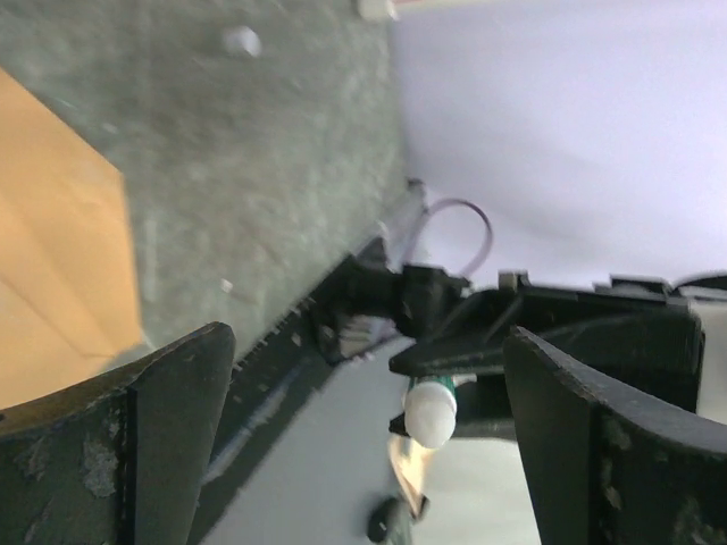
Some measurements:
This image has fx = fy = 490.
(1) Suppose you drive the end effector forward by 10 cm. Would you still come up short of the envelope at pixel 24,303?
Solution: no
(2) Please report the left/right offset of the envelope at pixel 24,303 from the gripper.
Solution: left: 201 mm
